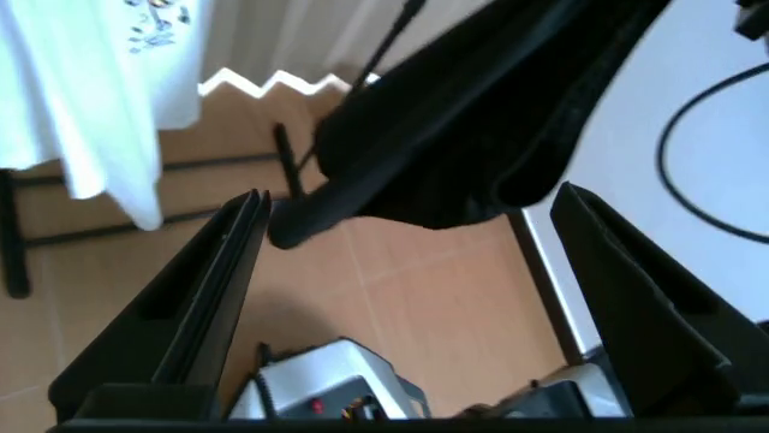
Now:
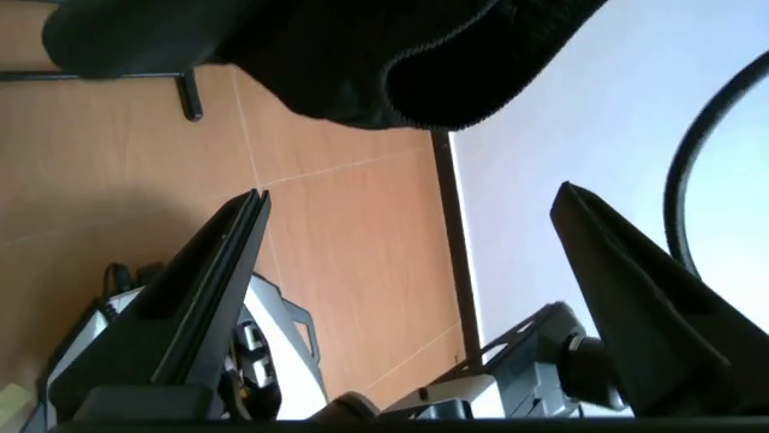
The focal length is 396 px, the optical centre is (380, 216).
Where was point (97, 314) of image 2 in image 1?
[251, 383]
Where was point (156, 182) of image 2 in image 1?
[283, 286]
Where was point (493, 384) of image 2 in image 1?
[595, 368]
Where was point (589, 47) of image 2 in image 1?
[632, 110]
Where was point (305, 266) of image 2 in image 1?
[412, 353]
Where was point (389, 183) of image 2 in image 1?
[477, 268]
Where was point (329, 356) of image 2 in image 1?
out of view
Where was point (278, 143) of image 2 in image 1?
[373, 245]
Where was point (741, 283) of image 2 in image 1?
out of view
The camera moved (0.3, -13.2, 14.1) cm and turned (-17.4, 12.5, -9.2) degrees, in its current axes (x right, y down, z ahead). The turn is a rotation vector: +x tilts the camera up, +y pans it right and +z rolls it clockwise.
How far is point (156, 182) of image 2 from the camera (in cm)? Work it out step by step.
In image 1: (283, 286)
Lens distortion: small
Without the rotation = (283, 286) rotated by (17.4, -12.5, 9.2) degrees = (184, 140)
Disparity in y = 140 - 182 = -42 px
Pixels from centre = 140 - 216 = -76 px
Depth = (focal length × move down - pixels from centre × move ahead) / disparity = (396 × (-13.2) - (-76) × 14.1) / (-42) = (-5227.2 - (-1071.6)) / (-42) = -4155.6 / (-42) = 98.9 cm
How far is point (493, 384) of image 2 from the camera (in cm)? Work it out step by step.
In image 1: (595, 368)
Lens distortion: small
Without the rotation = (595, 368) rotated by (17.4, -12.5, 9.2) degrees = (469, 255)
Disparity in y = 255 - 384 = -129 px
Pixels from centre = 255 - 216 = 39 px
Depth = (focal length × move down - pixels from centre × move ahead) / disparity = (396 × (-13.2) - 39 × 14.1) / (-129) = (-5227.2 - 549.9) / (-129) = -5777.1 / (-129) = 44.8 cm
